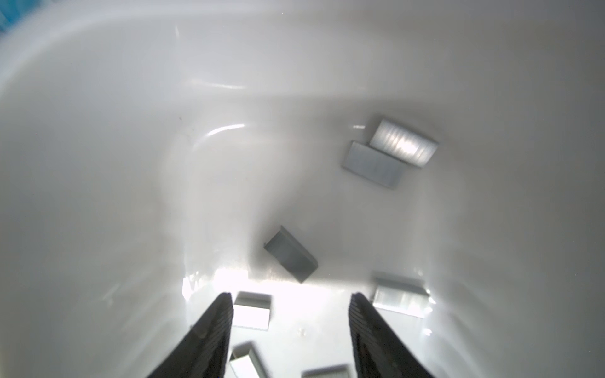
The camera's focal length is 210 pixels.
Looking at the picture, what's the actual width of the staples, in centimetres? Just the number.
1.5

Camera distance of the staples, in centimetres? Just the number.
11.0

What is the length of the staples at its widest or tallest, whichever is longer, in centimetres? Just the number.
2.8

